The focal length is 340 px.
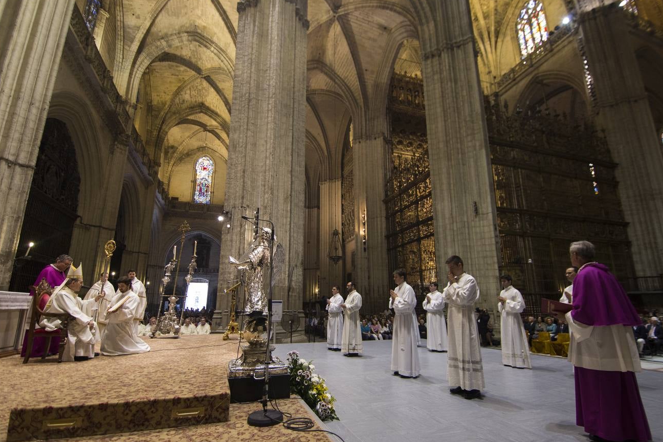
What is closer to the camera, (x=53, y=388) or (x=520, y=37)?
(x=53, y=388)

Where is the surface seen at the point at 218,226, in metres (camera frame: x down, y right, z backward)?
(0.49, -9.27, -27.72)

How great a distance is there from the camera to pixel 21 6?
20.8ft

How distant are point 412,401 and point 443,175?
30.6 feet

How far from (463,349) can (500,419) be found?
0.99m

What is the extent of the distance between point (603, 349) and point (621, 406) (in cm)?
43

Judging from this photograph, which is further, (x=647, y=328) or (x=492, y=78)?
(x=492, y=78)

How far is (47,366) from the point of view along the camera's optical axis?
12.8 ft

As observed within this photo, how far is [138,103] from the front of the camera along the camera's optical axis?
20092 mm

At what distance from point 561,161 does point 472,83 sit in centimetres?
556

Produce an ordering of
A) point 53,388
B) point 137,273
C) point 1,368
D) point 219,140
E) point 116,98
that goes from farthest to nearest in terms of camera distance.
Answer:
point 219,140
point 137,273
point 116,98
point 1,368
point 53,388

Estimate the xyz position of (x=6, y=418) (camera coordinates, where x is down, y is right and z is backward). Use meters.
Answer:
(1.34, -2.20, -2.27)

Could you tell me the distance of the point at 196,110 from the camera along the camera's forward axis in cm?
2419

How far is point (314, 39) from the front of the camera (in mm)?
19028

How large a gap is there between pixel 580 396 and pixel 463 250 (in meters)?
8.24

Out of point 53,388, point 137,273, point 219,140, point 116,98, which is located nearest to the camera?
point 53,388

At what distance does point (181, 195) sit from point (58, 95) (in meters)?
18.5

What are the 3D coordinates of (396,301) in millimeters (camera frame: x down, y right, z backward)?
(1277, 1031, -5351)

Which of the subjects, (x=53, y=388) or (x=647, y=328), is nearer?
(x=53, y=388)

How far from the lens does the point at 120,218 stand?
1974 centimetres

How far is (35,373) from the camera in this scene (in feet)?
11.2

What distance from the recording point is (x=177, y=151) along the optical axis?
28030 mm

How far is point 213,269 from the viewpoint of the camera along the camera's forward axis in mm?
29278
